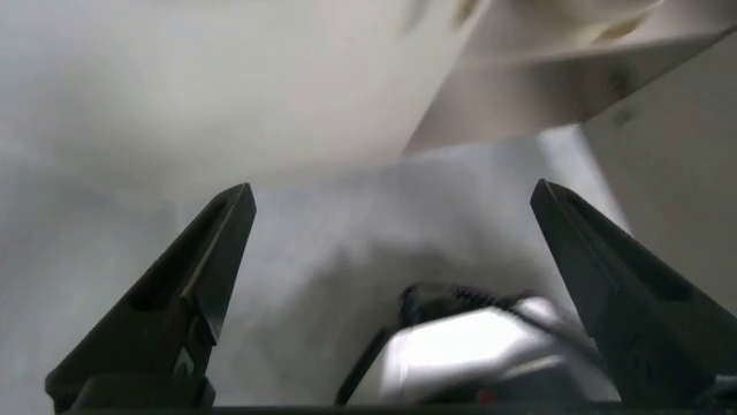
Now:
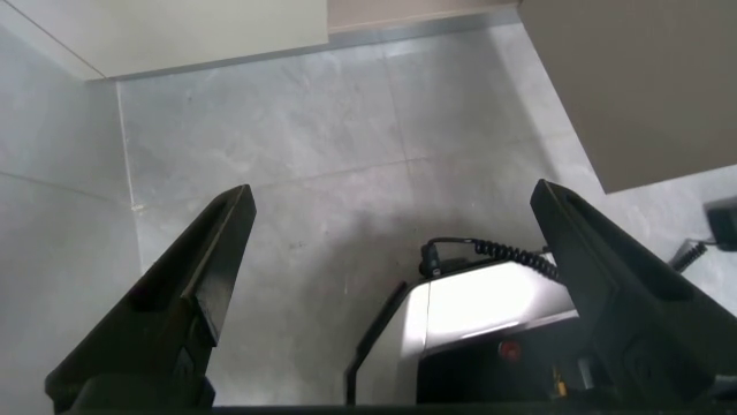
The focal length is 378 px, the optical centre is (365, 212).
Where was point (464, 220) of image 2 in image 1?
hidden
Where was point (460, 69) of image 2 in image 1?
[513, 175]
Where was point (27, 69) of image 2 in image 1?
[107, 225]
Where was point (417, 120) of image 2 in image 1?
[473, 228]
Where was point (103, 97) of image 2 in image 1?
[162, 218]
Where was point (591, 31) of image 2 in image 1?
[663, 168]
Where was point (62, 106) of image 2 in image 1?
[133, 249]
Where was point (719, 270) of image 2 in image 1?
out of view
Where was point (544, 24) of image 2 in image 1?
[606, 146]
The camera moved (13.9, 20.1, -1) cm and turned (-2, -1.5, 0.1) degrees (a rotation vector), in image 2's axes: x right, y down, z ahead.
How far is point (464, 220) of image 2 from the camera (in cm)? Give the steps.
In image 1: hidden, so can't triangulate
Estimated depth ≈ 78.7 cm
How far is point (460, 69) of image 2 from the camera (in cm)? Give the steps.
In image 1: (513, 175)
Lens distortion: small
With the camera's turn undone = (513, 175) rotated by (2, 1.5, -0.1) degrees = (525, 161)
Parallax in y = 161 − 69 = 92 px
Pixels from centre = 161 − 212 = -51 px
Depth = (focal length × move down − pixels from centre × move ahead) / parallax = (378 × 20.1 − (-51) × (-1)) / 92 = (7597.8 − 51) / 92 = 7546.8 / 92 = 82.0 cm
